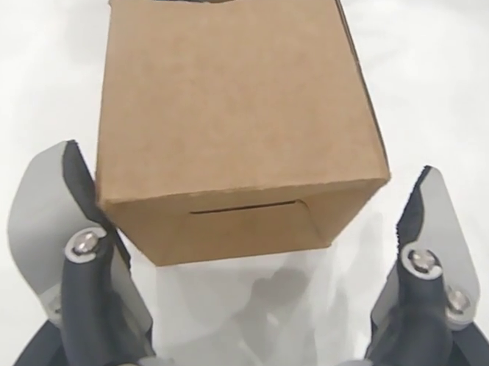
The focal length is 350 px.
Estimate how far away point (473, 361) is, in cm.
7.4
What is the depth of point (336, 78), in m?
0.11
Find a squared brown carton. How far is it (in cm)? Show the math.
Location: (241, 136)
Endpoints: (100, 119), (376, 121)
Span in pixels = √((376 - 100)² + (121 - 119)²) = 276 px
Real span ≈ 7.6 cm
Depth = focal length · real span / span in pixels = 350 · 7.6 / 276 = 9.6 cm
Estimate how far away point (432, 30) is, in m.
0.24
